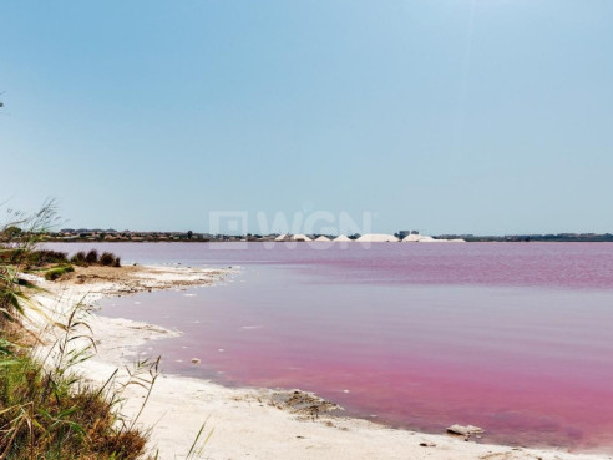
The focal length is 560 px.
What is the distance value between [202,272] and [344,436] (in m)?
36.8

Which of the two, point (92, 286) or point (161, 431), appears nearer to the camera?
point (161, 431)

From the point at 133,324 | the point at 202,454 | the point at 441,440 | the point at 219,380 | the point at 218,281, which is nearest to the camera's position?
the point at 202,454

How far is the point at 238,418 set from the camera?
8.08 meters

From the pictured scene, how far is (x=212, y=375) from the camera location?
11201 mm

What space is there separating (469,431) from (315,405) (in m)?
2.47

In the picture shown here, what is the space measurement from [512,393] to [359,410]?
3182 mm

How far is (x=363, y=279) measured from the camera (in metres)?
39.8

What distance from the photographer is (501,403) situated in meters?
9.79

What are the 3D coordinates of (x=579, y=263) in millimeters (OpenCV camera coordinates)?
(34376, 4262, 70922)

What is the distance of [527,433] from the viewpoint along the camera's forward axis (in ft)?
26.8

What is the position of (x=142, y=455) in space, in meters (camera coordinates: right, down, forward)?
(-1.64, 2.25, 5.52)

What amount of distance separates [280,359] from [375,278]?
1140 inches

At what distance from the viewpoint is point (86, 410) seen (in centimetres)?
553

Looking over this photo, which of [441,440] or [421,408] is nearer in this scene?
[441,440]

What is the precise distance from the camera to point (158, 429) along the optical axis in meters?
7.04

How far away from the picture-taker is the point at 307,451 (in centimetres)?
675

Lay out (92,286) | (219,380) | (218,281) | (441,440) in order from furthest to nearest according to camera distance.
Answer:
(218,281), (92,286), (219,380), (441,440)

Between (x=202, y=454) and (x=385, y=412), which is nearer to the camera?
(x=202, y=454)

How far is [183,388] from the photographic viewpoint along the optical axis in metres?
9.84

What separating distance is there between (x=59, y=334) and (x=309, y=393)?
5.92 meters

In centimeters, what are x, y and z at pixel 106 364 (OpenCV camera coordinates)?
(-398, 268, 1100)

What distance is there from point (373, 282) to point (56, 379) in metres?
32.4
